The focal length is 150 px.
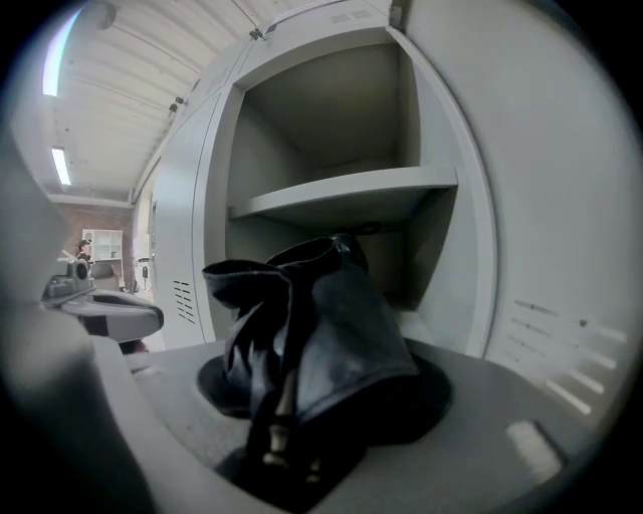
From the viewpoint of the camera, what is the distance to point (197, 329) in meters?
0.165

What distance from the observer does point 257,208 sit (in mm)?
190

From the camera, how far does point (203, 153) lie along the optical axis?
0.153 metres

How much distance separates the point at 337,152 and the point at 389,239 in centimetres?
31.9

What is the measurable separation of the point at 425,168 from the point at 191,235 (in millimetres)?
278

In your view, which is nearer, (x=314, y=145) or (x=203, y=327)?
(x=203, y=327)

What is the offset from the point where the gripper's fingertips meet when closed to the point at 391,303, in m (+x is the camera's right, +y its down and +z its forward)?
(0.181, 0.067, 0.246)

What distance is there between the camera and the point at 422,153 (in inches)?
7.27

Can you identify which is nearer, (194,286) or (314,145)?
(194,286)

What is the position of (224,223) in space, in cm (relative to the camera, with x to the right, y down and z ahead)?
(-12.1, -4.0, 16.7)

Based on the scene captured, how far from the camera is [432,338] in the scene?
0.595 ft

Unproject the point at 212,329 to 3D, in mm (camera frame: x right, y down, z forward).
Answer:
(-132, 90, 150)

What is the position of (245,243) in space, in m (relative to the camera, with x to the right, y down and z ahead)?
(-0.124, -0.020, 0.230)

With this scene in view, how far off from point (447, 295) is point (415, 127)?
259 mm

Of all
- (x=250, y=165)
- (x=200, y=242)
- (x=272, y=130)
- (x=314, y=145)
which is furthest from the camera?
(x=314, y=145)

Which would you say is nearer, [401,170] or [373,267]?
[401,170]

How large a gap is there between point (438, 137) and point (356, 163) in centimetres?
39.7

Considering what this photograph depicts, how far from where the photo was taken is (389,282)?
1.508ft

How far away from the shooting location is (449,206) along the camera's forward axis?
13.6cm

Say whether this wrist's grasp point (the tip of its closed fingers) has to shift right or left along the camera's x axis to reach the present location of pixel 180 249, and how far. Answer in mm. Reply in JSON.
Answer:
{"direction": "left", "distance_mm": 196}

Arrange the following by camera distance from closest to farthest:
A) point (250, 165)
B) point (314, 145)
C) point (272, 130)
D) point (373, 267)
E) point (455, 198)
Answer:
point (455, 198)
point (250, 165)
point (272, 130)
point (314, 145)
point (373, 267)

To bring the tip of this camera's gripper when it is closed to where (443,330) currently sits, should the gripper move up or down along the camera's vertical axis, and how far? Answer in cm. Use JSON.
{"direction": "down", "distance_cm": 4.2}

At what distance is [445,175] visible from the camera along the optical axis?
11.4 cm

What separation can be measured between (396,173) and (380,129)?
307 mm

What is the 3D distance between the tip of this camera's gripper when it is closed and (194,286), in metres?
0.165

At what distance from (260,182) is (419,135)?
287 mm

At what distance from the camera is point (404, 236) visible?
1.386 ft
